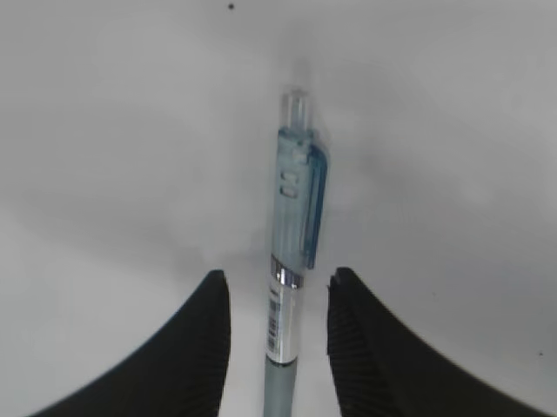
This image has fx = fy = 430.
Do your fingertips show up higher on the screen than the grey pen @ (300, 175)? No.
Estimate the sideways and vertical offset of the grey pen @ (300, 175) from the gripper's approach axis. Move the gripper 0.008 m to the right and 0.024 m up.
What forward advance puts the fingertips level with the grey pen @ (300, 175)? Still 0.019 m.
